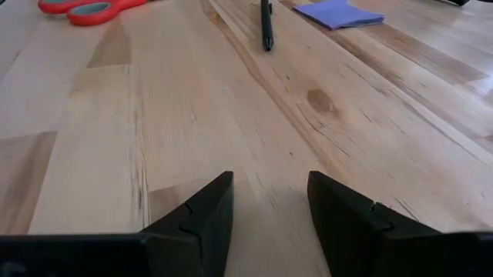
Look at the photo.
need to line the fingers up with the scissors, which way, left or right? left
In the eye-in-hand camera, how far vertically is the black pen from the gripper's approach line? 6.9 centimetres up
